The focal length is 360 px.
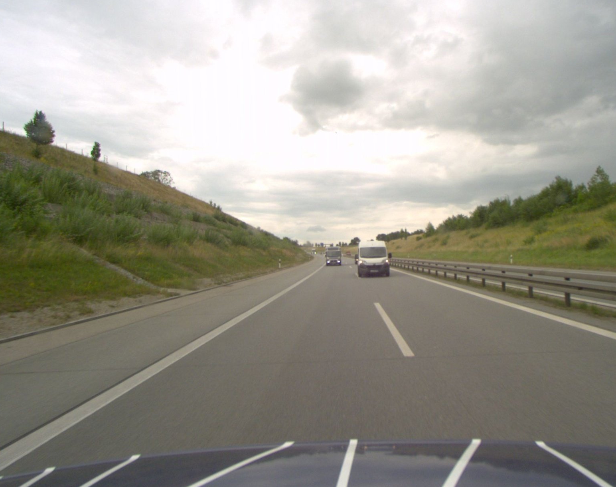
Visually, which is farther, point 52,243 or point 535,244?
point 535,244

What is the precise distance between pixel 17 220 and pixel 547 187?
71.8 meters

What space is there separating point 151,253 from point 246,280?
609 cm

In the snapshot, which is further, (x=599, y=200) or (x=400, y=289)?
(x=599, y=200)

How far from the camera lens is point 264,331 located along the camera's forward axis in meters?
8.14

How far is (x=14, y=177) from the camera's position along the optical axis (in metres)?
23.5

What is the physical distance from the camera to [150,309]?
1319 centimetres

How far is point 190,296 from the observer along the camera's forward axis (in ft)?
53.9

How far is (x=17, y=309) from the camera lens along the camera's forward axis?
10.5 metres

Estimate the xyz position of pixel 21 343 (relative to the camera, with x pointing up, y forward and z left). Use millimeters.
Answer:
(-2092, 8314, 5820)

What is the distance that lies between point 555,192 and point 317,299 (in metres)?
61.7

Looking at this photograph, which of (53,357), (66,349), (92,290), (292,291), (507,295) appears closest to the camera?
(53,357)

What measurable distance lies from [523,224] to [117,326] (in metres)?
66.2

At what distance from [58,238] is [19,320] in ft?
30.1

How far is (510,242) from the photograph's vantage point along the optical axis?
5025 cm

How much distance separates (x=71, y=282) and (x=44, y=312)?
304 cm

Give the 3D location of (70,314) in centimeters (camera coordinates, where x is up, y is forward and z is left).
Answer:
(-199, 1093, 642)

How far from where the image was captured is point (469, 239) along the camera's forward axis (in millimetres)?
74121

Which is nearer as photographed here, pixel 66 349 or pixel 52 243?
pixel 66 349

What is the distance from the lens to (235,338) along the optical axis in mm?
7757

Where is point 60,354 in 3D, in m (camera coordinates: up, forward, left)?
(-2.06, 7.27, 4.46)

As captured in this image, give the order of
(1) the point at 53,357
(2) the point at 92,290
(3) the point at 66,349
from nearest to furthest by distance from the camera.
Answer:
(1) the point at 53,357 < (3) the point at 66,349 < (2) the point at 92,290

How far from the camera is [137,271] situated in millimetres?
17884
